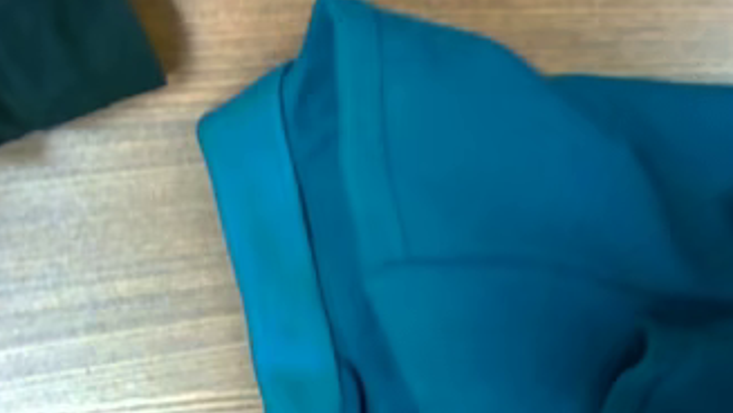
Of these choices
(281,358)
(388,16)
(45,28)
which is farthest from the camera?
(281,358)

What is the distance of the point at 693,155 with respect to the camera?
0.320 metres

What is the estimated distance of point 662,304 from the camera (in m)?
0.303

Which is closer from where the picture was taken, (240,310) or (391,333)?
(391,333)

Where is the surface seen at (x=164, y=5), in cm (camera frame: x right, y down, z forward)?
(-7.6, -7.6, 30.2)

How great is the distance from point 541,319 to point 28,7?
0.711ft

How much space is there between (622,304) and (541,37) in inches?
4.74

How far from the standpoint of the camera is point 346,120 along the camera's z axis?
0.906ft

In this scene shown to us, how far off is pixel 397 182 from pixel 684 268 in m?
0.133

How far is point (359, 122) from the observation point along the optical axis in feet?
0.907

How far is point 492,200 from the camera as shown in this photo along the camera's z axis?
0.288 metres

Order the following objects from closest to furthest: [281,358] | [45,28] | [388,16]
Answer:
[45,28] → [388,16] → [281,358]

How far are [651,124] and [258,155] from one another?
0.171m

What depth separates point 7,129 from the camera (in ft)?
0.879

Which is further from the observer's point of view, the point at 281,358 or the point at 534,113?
the point at 281,358

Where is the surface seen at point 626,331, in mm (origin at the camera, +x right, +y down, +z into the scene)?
(113, 54, 302)

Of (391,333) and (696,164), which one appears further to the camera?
(696,164)

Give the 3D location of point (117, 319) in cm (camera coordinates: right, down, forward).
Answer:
(-10.3, 4.8, 31.7)

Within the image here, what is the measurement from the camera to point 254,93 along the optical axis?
0.294 meters

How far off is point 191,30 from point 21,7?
0.064 m

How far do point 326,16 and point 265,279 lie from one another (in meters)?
0.107

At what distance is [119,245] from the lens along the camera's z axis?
1.026 feet

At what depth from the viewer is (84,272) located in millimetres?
313
